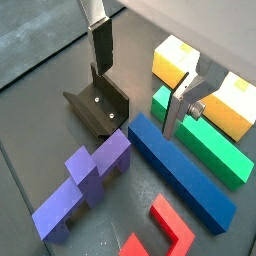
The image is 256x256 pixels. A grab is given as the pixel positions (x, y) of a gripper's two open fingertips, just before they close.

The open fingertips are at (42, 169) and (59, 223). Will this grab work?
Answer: No

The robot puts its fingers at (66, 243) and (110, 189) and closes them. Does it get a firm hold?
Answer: No

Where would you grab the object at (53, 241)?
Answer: [[64, 160], [102, 200]]

